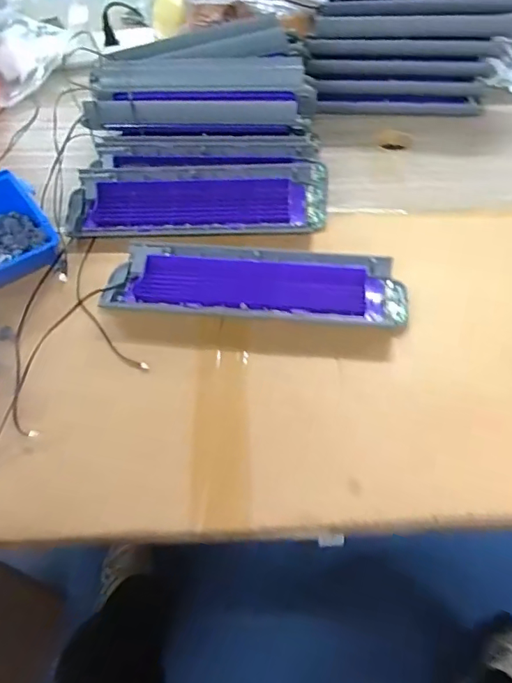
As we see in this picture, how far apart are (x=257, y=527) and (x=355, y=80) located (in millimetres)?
611

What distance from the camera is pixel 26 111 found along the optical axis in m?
0.768

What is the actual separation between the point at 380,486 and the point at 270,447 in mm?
88

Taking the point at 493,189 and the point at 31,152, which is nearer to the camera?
the point at 493,189

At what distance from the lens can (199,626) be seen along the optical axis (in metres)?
0.827

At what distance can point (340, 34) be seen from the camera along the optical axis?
60.7 centimetres

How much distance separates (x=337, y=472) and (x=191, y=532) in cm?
11.2

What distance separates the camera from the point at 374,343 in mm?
432

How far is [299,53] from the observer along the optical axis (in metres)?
0.580

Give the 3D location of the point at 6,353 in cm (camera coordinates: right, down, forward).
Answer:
(-22.2, 0.7, 46.4)

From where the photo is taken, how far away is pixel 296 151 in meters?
0.553

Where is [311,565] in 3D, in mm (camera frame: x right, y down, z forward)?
(109, 407, 944)

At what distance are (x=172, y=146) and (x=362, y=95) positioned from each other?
30.7cm

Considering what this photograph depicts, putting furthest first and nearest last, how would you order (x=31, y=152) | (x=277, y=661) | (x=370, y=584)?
(x=370, y=584), (x=277, y=661), (x=31, y=152)

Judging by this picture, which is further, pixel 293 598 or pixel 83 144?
pixel 293 598

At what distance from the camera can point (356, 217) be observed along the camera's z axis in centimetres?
54.2

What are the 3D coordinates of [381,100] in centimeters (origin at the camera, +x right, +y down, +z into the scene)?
(19.3, -36.8, 67.7)

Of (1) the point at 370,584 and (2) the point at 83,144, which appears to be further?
(1) the point at 370,584

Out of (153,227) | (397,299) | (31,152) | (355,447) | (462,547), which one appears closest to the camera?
(355,447)

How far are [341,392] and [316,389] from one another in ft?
0.071

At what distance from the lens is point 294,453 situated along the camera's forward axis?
15.15 inches

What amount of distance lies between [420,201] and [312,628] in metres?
0.780

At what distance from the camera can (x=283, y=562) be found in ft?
3.016
